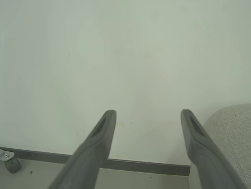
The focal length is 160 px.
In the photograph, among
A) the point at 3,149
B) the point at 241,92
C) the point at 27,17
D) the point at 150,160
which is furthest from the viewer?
the point at 3,149

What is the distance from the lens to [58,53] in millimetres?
490

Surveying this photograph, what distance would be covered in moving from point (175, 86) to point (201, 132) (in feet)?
1.14

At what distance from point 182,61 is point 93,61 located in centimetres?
23.2

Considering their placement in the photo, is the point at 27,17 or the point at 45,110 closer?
the point at 27,17

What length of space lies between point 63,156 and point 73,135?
0.13 meters

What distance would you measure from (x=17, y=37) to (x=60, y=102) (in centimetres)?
20.9

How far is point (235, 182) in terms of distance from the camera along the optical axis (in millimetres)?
56

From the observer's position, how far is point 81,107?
0.55 metres

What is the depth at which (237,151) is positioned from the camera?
0.22 metres

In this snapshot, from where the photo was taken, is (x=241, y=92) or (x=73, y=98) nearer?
(x=241, y=92)

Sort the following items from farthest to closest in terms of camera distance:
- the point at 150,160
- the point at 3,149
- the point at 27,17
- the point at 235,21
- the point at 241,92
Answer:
1. the point at 3,149
2. the point at 150,160
3. the point at 27,17
4. the point at 241,92
5. the point at 235,21

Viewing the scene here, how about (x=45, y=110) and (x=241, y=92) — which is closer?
(x=241, y=92)

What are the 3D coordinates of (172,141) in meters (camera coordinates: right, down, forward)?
(0.149, 0.151, 0.498)

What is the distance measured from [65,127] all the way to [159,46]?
16.77 inches

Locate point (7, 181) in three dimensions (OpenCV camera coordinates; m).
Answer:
(-0.438, 0.324, 0.647)

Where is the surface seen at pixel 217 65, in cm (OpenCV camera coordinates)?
(21.9, -7.1, 36.5)

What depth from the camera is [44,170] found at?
0.68 metres

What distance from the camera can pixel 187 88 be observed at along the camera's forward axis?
0.41 m

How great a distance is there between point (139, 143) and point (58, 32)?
38.8 centimetres

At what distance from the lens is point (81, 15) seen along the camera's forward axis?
42.6 centimetres

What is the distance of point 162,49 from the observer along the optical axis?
39.4 cm

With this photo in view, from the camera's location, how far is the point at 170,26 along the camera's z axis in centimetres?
36.9
